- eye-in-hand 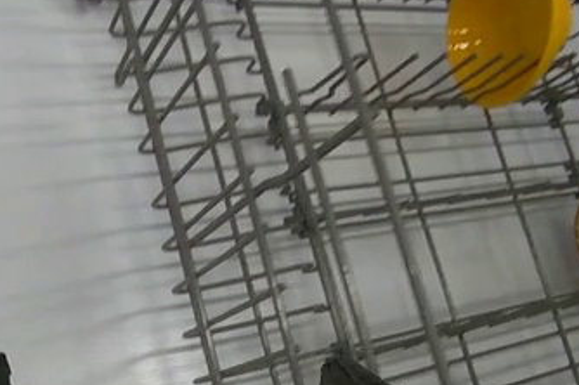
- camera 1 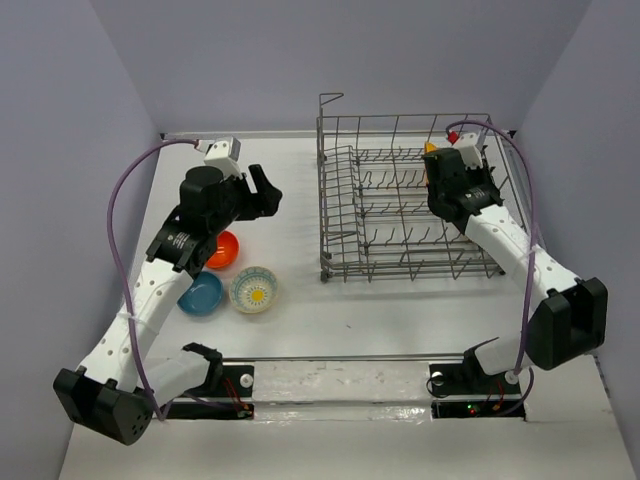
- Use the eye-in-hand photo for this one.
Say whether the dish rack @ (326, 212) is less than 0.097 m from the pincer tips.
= No
